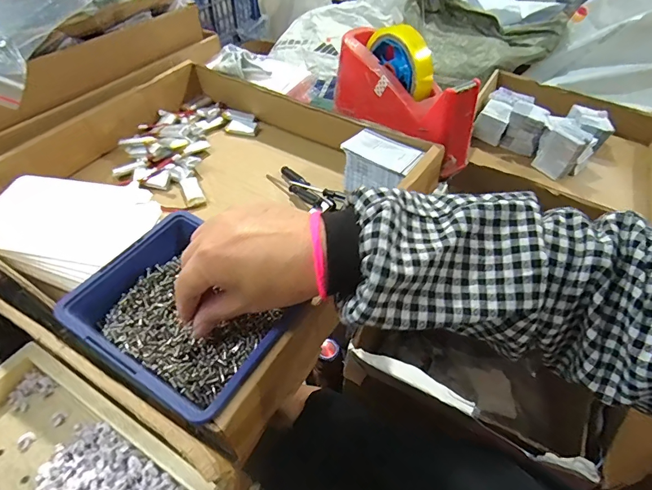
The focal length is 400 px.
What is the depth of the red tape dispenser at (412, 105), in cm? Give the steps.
Endpoints: (341, 44), (472, 131)
True size: about 18.2 cm
Apparent size = sqrt((472 - 341)^2 + (131 - 44)^2) = 157 px
Depth = focal length * true size / apparent size = 400 * 18.2 / 157 = 46.4 cm
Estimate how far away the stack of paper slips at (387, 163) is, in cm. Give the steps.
Endpoints: (344, 152), (424, 152)
True size: about 8.7 cm
Apparent size = 424 - 344 = 80 px
Depth = focal length * true size / apparent size = 400 * 8.7 / 80 = 43.5 cm
